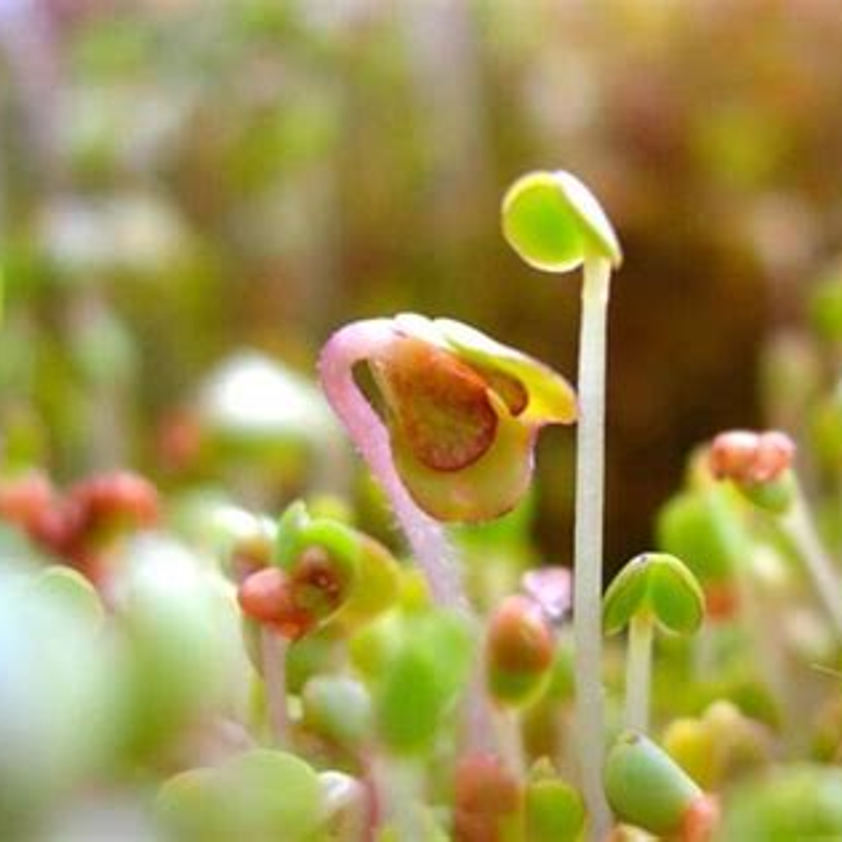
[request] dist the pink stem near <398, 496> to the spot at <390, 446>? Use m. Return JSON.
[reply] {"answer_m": 0.002}
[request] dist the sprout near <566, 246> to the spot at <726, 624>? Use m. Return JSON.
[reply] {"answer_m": 0.037}
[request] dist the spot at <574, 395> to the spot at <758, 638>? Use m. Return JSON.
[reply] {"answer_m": 0.034}
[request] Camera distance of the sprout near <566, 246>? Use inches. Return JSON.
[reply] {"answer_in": 5.3}
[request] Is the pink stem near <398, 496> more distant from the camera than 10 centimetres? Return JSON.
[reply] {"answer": true}
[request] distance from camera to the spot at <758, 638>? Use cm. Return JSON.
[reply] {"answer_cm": 16.1}
